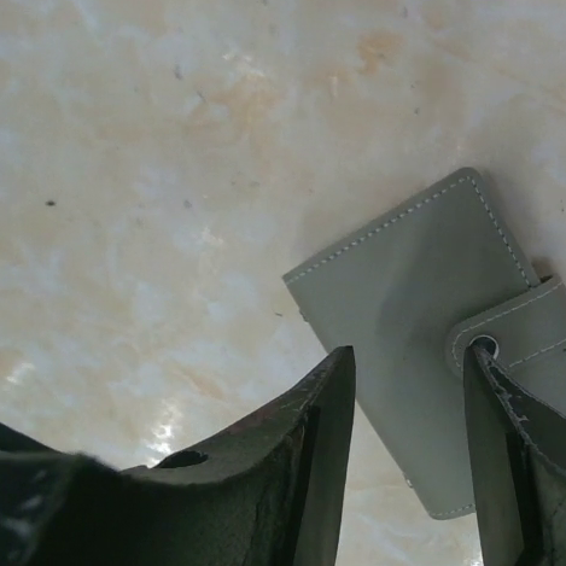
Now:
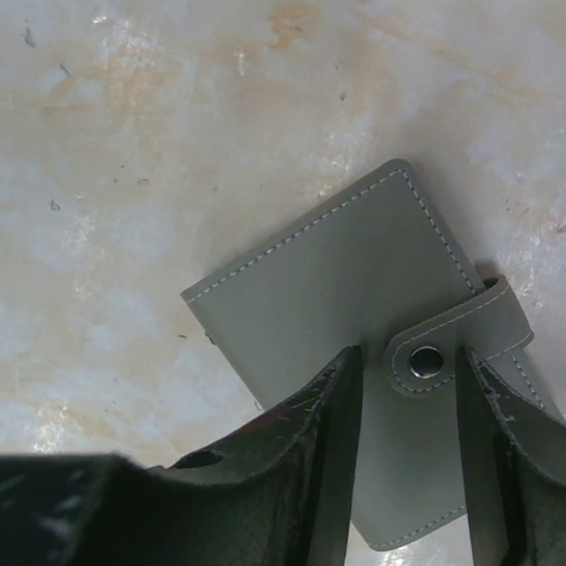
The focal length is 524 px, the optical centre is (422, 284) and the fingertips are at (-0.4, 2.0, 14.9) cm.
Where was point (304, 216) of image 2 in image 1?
[384, 215]
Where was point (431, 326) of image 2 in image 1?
[488, 317]
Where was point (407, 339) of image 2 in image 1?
[466, 328]
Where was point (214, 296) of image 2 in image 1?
[307, 279]
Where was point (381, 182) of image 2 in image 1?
[452, 188]
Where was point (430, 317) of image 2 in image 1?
[488, 309]
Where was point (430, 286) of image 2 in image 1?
[490, 280]
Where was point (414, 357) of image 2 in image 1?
[472, 344]
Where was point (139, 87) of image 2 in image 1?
[254, 108]
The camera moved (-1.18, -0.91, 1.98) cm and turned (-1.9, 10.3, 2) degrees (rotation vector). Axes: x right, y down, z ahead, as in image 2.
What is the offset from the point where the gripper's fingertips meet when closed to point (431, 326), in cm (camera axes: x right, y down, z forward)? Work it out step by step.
Match in image 1: (488, 317)
Lens distortion: small
Without the rotation = (488, 317) rotated by (1.9, -10.3, -2) degrees = (394, 299)
Disparity in x = 394 - 431 = -37 px
Pixels from centre = 394 - 422 = -28 px
Depth = (focal length * move right - pixels from centre * move ahead) / disparity = (524 * (-1.18) - (-28) * 1.98) / (-37) = (-618.32 - (-55.44)) / (-37) = -562.88 / (-37) = 15.2 cm
Right of the camera = (x - centre x) * depth / focal length = (431 - 422) * 15.2 / 524 = 0.3 cm
Down from the camera = (y - centre y) * depth / focal length = (326 - 284) * 15.2 / 524 = 1.2 cm
From the fingertips = (right, down, depth) - fingertips = (0.3, 1.2, 15.2) - (-0.4, 2.0, 14.9) = (0.7, -0.8, 0.3) cm
Between the fingers? maybe
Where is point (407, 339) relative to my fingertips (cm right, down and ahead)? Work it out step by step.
Match in image 1: (466, 328)
Lens distortion: small
Without the rotation = (466, 328) rotated by (1.9, -10.3, -2) degrees = (373, 311)
Disparity in x = 373 - 407 = -34 px
Pixels from centre = 373 - 422 = -49 px
Depth = (focal length * move right - pixels from centre * move ahead) / disparity = (524 * (-1.18) - (-49) * 1.98) / (-34) = (-618.32 - (-97.02)) / (-34) = -521.3 / (-34) = 15.3 cm
Right of the camera = (x - centre x) * depth / focal length = (407 - 422) * 15.3 / 524 = -0.4 cm
Down from the camera = (y - centre y) * depth / focal length = (339 - 284) * 15.3 / 524 = 1.6 cm
From the fingertips = (right, down, depth) - fingertips = (-0.4, 1.6, 15.3) - (-0.4, 2.0, 14.9) = (0.0, -0.4, 0.4) cm
Between the fingers? maybe
